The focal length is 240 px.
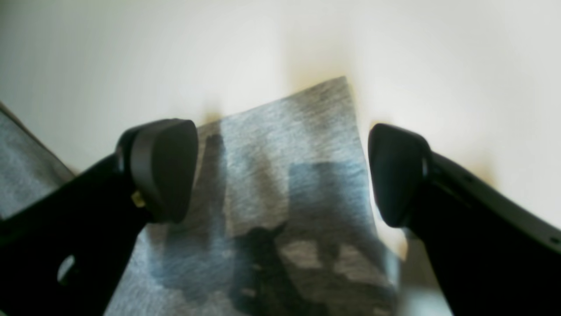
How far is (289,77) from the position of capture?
0.13m

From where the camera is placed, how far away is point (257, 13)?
135 millimetres

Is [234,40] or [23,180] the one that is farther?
[23,180]

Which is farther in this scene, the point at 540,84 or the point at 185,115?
the point at 185,115

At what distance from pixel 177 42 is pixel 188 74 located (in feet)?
0.08

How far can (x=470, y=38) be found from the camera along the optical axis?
0.334ft

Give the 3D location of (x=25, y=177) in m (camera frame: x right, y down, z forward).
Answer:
(-0.207, 0.016, 0.191)

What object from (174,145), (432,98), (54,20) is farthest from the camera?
(54,20)

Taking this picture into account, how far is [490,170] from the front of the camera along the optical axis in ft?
0.32

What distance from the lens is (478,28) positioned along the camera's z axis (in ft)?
0.33

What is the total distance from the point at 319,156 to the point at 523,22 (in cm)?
10.0

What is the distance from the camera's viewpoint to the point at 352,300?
11.3 centimetres

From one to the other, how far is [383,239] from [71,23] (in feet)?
0.88

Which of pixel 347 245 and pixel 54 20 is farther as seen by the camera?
pixel 54 20

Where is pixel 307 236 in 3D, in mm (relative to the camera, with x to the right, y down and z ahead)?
(13, 40, 121)

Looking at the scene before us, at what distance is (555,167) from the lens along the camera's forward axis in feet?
0.30

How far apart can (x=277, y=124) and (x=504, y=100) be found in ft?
0.33

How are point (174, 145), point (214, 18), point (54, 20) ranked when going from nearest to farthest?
point (174, 145), point (214, 18), point (54, 20)

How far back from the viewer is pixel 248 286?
0.426 ft

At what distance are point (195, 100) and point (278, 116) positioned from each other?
5.6cm

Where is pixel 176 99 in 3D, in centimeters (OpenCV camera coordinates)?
(-6.6, -3.7, 15.2)

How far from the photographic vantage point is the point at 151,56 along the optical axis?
0.16 m

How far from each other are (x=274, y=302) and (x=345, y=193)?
0.224 feet
